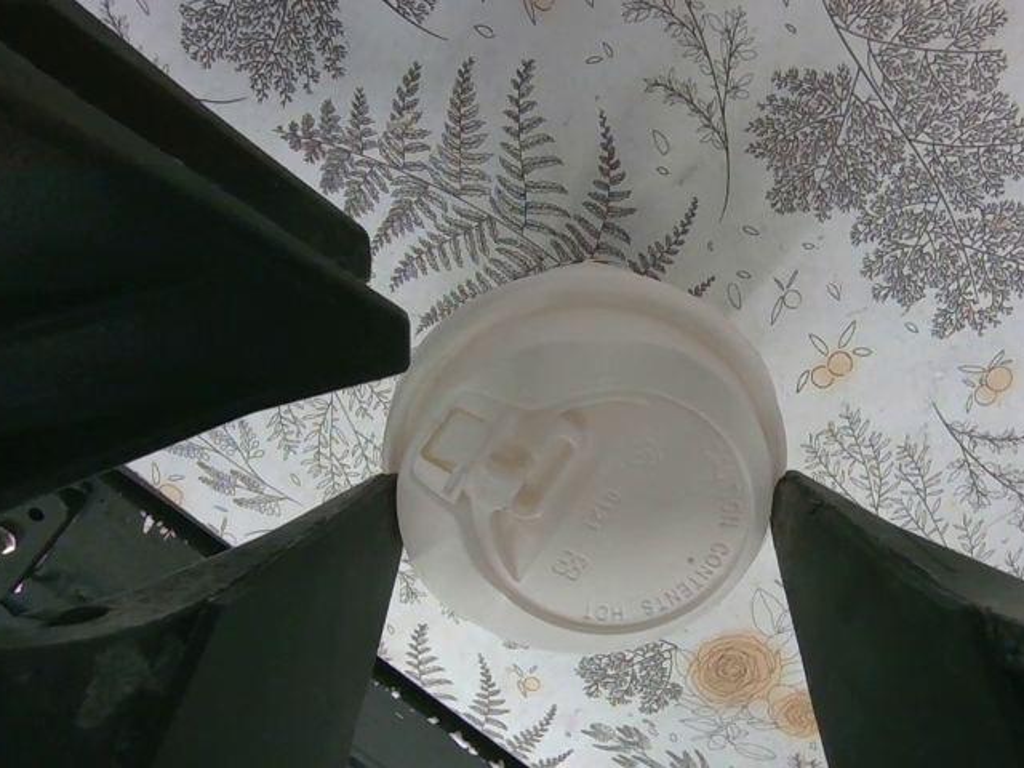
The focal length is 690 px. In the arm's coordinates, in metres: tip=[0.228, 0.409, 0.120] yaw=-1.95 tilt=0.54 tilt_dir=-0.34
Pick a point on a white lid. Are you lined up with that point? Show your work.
White lid: pixel (584, 432)
Going straight down, the gripper lands at: (585, 476)
Error right in the picture ≈ 0.000 m
Error up in the picture ≈ 0.013 m
Picture right, in the arm's axes = (cos(yaw), sin(yaw)) = (cos(-1.95), sin(-1.95)) = (-0.370, -0.929)
Picture up, in the arm's axes = (-sin(yaw), cos(yaw)) = (0.929, -0.370)
Move = error right * picture right + error up * picture up = 0.000 * (-0.370, -0.929) + 0.013 * (0.929, -0.370) = (0.012, -0.005) m
Goal = tip + move = (0.228, 0.409) + (0.012, -0.005) = (0.240, 0.404) m
Length of the move = sqrt(0.012^2 + (-0.005)^2) = 0.013 m
Lined up (within 0.02 m)? 0.013 < 0.02, so yes
